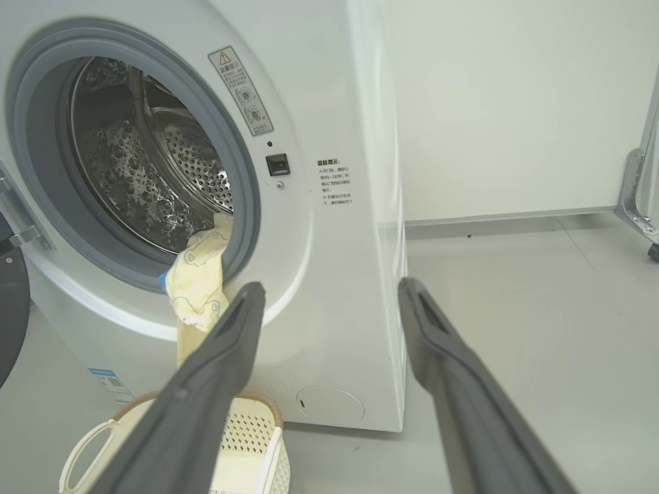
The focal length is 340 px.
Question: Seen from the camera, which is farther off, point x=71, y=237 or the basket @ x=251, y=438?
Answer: The farther one is the basket @ x=251, y=438.

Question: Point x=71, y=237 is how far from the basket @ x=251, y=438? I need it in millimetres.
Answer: approx 422 mm

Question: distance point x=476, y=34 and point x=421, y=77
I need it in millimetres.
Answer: Around 141 mm, point to point.

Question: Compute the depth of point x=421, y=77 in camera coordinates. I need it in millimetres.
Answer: It's 786 mm away.

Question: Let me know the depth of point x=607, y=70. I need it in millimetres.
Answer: Roughly 714 mm from the viewpoint.

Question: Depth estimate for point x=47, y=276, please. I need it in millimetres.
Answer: Maybe 517 mm.

